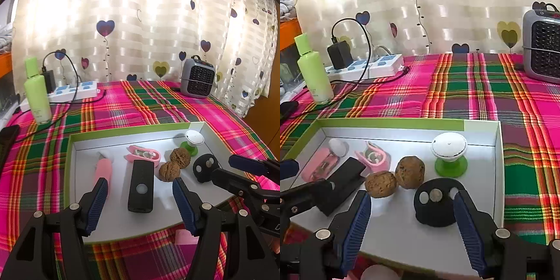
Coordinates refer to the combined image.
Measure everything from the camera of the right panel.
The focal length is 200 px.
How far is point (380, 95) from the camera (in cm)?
34.4
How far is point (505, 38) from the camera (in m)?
0.421
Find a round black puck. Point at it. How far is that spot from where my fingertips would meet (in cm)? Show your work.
Where the fingertips would meet: pixel (412, 200), depth ≈ 12.9 cm
Round black puck: pixel (435, 206), depth ≈ 15.2 cm
Ahead = object depth − fingertip depth = 15.2 − 12.9 = 2.3 cm
Right of the fingertips ≈ 1.9 cm
Down from the fingertips ≈ 1.2 cm
Distance = √(ahead² + right² + down²) = √(2.3² + 1.9² + 1.2²) = 3.2 cm
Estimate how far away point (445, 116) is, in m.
0.266
